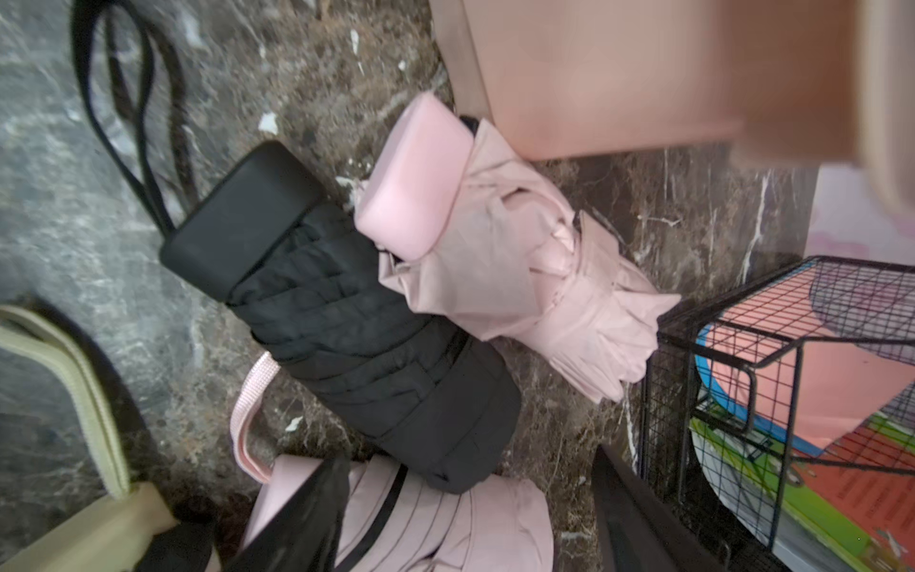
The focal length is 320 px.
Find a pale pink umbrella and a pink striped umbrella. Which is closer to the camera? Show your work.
Pale pink umbrella: at (520, 278), depth ≈ 10.8 cm
Pink striped umbrella: at (445, 529), depth ≈ 15.3 cm
Comparison: 10.8 < 15.3
Closer to the camera: pale pink umbrella
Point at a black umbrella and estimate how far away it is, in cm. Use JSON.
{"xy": [357, 322], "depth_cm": 11.6}
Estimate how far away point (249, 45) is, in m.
0.117
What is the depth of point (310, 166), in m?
0.133
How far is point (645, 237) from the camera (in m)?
0.239
